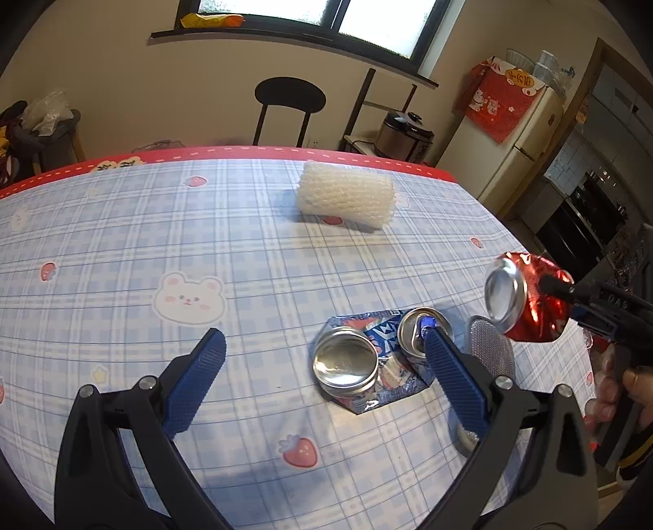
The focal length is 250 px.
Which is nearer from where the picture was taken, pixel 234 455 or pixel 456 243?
pixel 234 455

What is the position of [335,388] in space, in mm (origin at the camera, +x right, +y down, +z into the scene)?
(6, 93, 168)

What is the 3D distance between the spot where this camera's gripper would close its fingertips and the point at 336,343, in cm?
6.5

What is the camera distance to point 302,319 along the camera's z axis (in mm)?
211

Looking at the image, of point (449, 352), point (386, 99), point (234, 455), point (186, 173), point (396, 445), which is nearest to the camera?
point (449, 352)

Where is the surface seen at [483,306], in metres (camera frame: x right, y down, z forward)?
(0.211, 0.060, 0.288)

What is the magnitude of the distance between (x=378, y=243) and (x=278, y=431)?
231 mm

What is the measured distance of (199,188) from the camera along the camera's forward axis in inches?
10.87

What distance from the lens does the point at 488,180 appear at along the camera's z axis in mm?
1324

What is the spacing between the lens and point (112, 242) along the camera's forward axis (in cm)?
19.2

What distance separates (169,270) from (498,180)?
1705mm

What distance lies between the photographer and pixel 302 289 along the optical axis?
230mm

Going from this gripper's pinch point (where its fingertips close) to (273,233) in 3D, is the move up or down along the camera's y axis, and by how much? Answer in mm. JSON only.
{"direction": "up", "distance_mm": 65}

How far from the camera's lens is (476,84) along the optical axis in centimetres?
114.4

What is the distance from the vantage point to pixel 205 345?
90mm

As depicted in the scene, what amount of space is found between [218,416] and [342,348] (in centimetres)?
10.8

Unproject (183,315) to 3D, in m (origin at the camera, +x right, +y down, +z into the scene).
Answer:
(-0.117, 0.044, 0.179)

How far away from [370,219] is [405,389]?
0.632ft

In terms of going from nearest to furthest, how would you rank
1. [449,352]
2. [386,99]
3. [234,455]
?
[449,352]
[234,455]
[386,99]

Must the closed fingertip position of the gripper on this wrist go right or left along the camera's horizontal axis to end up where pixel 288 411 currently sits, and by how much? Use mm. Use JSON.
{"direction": "left", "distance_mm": 28}

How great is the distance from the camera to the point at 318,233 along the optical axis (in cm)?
28.2

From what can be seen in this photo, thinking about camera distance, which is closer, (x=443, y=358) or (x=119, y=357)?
(x=443, y=358)

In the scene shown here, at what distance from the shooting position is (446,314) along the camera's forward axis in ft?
0.855

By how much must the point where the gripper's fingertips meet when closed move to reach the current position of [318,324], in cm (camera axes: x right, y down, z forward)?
(-0.7, 1.9, 8.2)

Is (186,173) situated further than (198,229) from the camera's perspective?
Yes

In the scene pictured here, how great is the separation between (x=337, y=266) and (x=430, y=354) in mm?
165

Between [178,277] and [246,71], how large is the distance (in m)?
1.020
